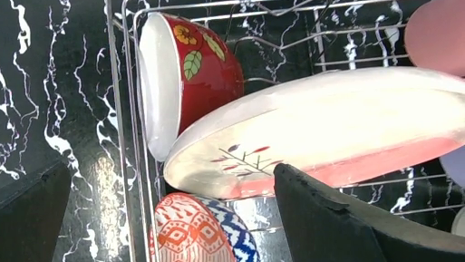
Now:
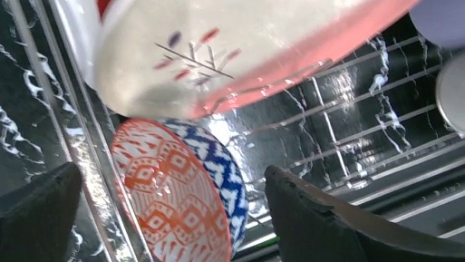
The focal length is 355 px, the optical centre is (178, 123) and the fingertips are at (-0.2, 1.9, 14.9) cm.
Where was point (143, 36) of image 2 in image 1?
[212, 143]
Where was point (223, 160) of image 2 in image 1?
[249, 248]
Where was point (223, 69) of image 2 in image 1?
[264, 169]
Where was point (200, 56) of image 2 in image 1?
[249, 159]
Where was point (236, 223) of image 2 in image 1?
out of view
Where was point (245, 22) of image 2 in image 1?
[294, 146]
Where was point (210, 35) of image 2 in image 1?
[262, 149]
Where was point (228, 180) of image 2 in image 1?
out of view
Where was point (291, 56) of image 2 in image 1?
[326, 166]
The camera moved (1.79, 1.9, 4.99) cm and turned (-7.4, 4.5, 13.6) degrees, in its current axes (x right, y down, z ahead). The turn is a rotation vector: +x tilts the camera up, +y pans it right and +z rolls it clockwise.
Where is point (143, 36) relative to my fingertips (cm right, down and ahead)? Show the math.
Same point in image 1: (212, 143)
Lens distortion: small
With the camera's turn undone = (212, 143) rotated by (7.4, -4.5, -13.6) degrees = (183, 92)
Shift in y = 92 − 36 = 56 px
Pixels from centre = 92 − 123 = -31 px
Depth = (focal length × move down − pixels from centre × move ahead) / shift = (355 × 1.9 − (-31) × 4.99) / 56 = (674.5 − (-154.69)) / 56 = 829.19 / 56 = 14.8 cm
Right of the camera = (x − centre x) × depth / focal length = (143 − 178) × 14.8 / 355 = -1.5 cm
Down from the camera = (y − centre y) × depth / focal length = (36 − 123) × 14.8 / 355 = -3.6 cm
Offset = (right, down, depth) − fingertips = (-1.5, -3.6, 14.8) − (-0.2, 1.9, 14.9) = (-1.3, -5.5, -0.1) cm
Between the fingers? no
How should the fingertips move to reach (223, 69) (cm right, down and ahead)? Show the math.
Same point in image 1: (264, 169)
Lens distortion: small
With the camera's turn undone = (264, 169) rotated by (7.4, -4.5, -13.6) degrees = (238, 105)
Shift in y = 105 − 69 = 36 px
Pixels from centre = 105 − 123 = -18 px
Depth = (focal length × move down − pixels from centre × move ahead) / shift = (355 × 1.9 − (-18) × 4.99) / 36 = (674.5 − (-89.82)) / 36 = 764.32 / 36 = 21.2 cm
Right of the camera = (x − centre x) × depth / focal length = (223 − 178) × 21.2 / 355 = 2.7 cm
Down from the camera = (y − centre y) × depth / focal length = (69 − 123) × 21.2 / 355 = -3.2 cm
Offset = (right, down, depth) − fingertips = (2.7, -3.2, 21.2) − (-0.2, 1.9, 14.9) = (2.9, -5.1, 6.3) cm
Between the fingers? no
